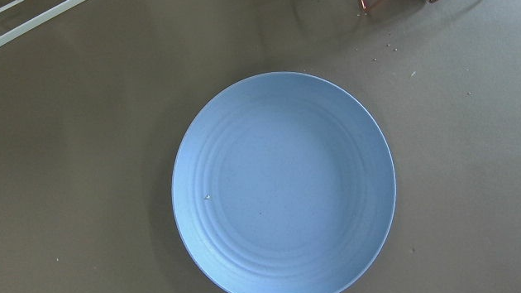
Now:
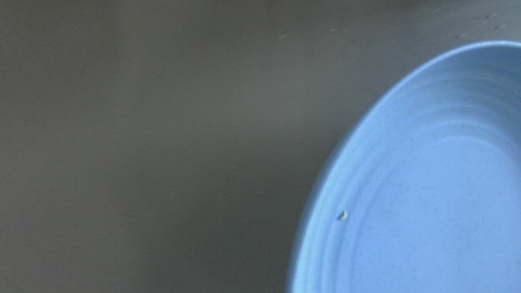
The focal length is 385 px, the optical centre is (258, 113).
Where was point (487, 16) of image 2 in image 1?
[384, 47]
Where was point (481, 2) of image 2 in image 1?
[379, 40]
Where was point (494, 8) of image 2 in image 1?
[387, 42]
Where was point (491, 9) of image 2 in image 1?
[385, 42]
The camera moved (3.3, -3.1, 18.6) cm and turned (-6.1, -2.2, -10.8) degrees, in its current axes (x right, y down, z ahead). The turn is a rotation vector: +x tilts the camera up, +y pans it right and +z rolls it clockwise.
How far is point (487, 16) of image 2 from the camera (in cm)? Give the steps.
Match in image 1: (384, 47)
Lens distortion: small
Without the rotation = (384, 47) rotated by (6.1, 2.2, 10.8) degrees = (418, 30)
Shift in x = 418 − 487 = -69 px
Pixels from centre = 418 − 258 = 160 px
Depth = (focal length × move right − pixels from centre × move ahead) / shift = (385 × 3.3 − 160 × 18.6) / (-69) = (1270.5 − 2976) / (-69) = -1705.5 / (-69) = 24.7 cm
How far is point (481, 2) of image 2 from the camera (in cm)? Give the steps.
Match in image 1: (379, 40)
Lens distortion: small
Without the rotation = (379, 40) rotated by (6.1, 2.2, 10.8) degrees = (414, 22)
Shift in x = 414 − 481 = -67 px
Pixels from centre = 414 − 258 = 156 px
Depth = (focal length × move right − pixels from centre × move ahead) / shift = (385 × 3.3 − 156 × 18.6) / (-67) = (1270.5 − 2901.6) / (-67) = -1631.1 / (-67) = 24.3 cm
